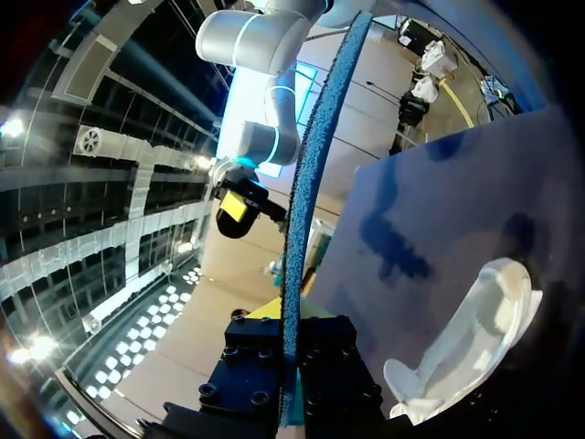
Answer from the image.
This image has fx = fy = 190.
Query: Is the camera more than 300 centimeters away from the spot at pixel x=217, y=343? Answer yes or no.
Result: No
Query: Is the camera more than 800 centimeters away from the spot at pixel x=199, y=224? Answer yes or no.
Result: No
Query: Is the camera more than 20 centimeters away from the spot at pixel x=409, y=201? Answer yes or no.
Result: Yes
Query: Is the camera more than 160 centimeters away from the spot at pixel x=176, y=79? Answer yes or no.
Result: Yes
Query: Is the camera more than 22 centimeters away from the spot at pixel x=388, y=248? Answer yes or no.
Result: Yes
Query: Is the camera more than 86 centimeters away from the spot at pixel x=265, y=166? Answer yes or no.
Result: Yes
